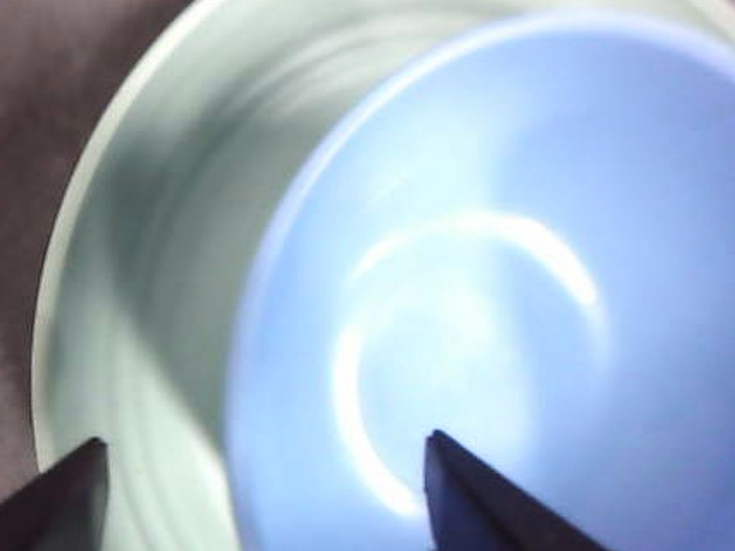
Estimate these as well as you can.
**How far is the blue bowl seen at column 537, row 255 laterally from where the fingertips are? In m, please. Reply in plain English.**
Measured sideways from the fingers, the position of the blue bowl seen at column 537, row 255 is 0.065 m right.

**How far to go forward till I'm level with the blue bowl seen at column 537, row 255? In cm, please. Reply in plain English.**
The approach-axis offset between the TCP and the blue bowl seen at column 537, row 255 is 7.6 cm.

